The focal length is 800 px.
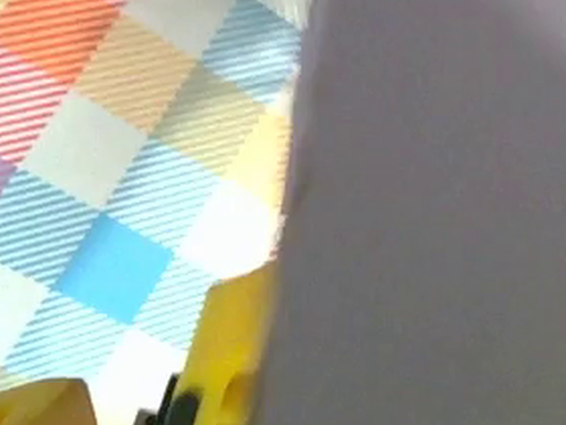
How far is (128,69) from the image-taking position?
77.2cm

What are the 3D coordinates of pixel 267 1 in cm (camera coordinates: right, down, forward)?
(-1.3, -18.5, 68.5)

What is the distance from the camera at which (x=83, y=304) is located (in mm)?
815

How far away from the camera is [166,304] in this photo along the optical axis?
0.838m

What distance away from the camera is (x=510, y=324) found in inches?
2.88

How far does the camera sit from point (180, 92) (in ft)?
2.595

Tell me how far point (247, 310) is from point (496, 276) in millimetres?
119

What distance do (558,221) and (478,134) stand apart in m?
0.011

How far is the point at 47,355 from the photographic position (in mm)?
816

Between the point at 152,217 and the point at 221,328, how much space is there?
63.6cm

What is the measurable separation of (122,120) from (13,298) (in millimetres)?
198

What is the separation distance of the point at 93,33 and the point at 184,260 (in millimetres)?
243

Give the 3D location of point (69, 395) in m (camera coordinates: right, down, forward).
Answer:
(-0.023, 0.020, 0.092)

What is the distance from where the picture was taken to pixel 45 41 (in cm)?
74.7

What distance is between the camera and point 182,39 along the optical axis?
30.67 inches

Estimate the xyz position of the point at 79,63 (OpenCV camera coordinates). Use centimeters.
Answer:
(-19.1, -14.2, 75.9)

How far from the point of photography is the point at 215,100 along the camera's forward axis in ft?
2.633

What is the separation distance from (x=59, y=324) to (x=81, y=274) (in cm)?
5.3
